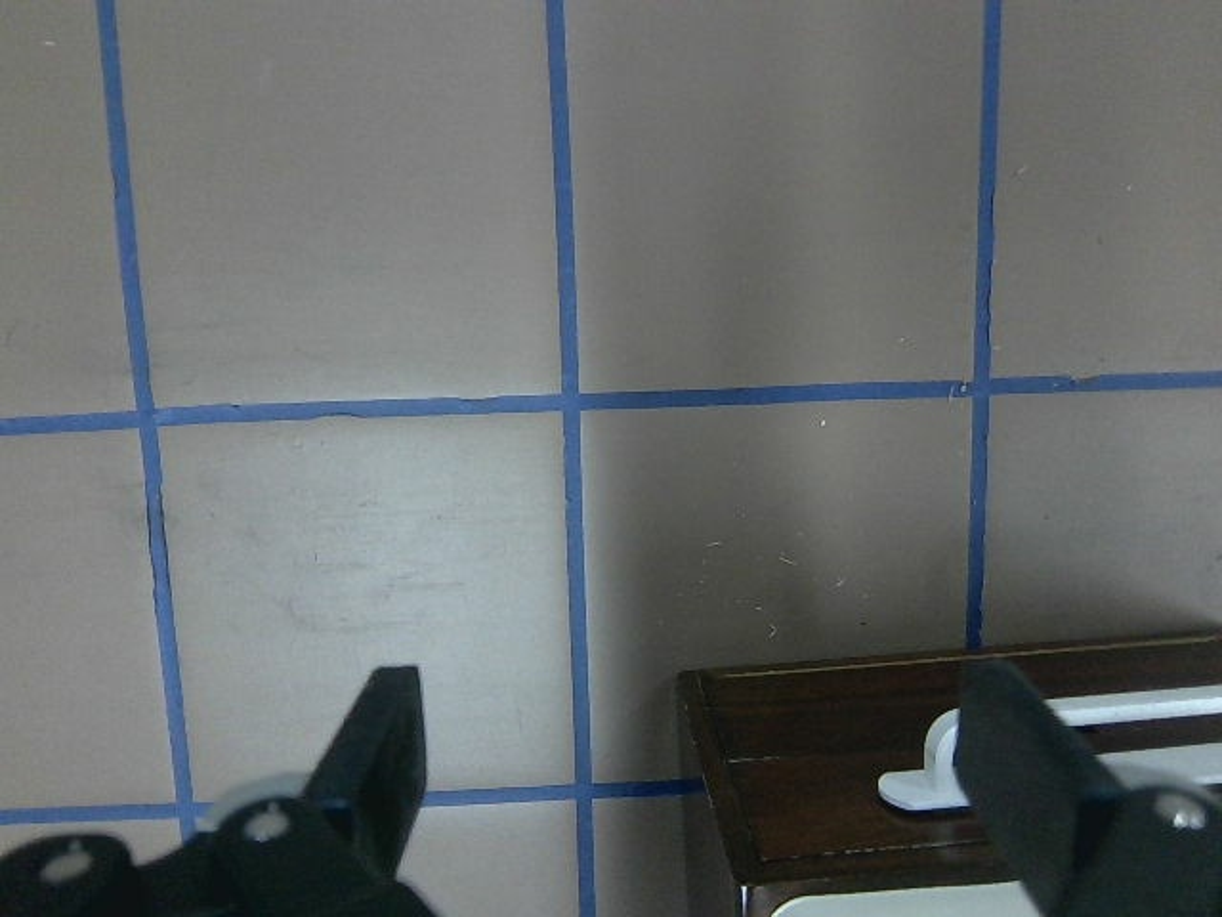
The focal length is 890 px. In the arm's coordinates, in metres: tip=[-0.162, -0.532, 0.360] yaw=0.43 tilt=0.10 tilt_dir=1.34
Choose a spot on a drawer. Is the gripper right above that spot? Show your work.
Drawer: pixel (823, 736)
Going straight down, the gripper lands at: (622, 445)
Offset right in the image: about 0.097 m
Offset up in the image: about -0.141 m
Image right, in the arm's axes = (cos(yaw), sin(yaw)) = (cos(0.43), sin(0.43)) = (0.909, 0.417)
Image up, in the arm's axes = (-sin(yaw), cos(yaw)) = (-0.417, 0.909)
Move = offset right * image right + offset up * image up = 0.097 * (0.909, 0.417) + (-0.141) * (-0.417, 0.909) = (0.147, -0.088) m
Goal = tip + move = (-0.162, -0.532) + (0.147, -0.088) = (-0.015, -0.620) m
Distance to move = sqrt(0.147^2 + (-0.088)^2) = 0.171 m
Lined up (within 0.02 m)? 0.171 >= 0.02, so no
